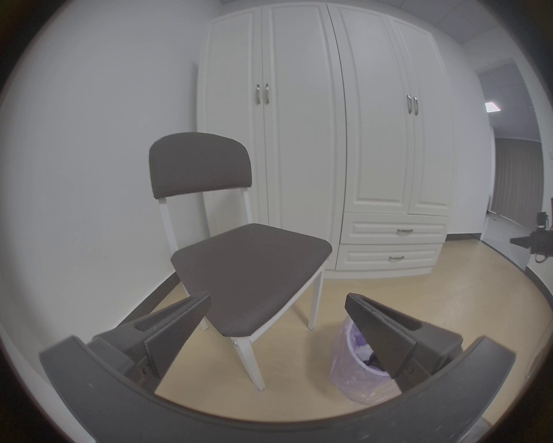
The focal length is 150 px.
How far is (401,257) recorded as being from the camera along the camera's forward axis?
2.486ft

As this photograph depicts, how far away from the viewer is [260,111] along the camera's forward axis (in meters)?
0.637

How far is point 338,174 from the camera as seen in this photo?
0.684m

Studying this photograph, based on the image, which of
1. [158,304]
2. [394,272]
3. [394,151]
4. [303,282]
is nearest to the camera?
[303,282]

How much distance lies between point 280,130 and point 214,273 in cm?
67.9

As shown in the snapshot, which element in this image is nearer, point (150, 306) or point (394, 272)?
point (150, 306)

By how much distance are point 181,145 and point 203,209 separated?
0.794 meters

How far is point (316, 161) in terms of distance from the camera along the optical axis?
681 mm

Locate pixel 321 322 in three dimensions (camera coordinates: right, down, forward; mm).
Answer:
(213, 472, 608)

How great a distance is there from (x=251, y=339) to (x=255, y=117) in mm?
856

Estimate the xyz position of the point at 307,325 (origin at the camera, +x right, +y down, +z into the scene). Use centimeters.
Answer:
(14.6, 47.8, 59.7)

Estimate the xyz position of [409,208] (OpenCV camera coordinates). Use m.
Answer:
(0.748, -0.080, 0.663)

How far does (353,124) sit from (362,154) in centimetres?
15.0

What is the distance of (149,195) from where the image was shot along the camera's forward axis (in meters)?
0.657

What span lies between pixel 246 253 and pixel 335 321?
1.863 ft

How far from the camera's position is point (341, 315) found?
0.628 meters

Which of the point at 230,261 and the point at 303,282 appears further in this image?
the point at 230,261

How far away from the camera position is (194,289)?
0.267 meters

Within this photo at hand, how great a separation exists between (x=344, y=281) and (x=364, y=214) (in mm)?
442

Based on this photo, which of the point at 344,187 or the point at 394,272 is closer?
the point at 344,187

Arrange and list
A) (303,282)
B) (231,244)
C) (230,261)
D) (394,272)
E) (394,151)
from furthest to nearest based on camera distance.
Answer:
(394,272) > (394,151) > (231,244) > (230,261) > (303,282)

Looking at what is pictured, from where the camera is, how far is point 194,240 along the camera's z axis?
1.035m

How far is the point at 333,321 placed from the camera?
603mm
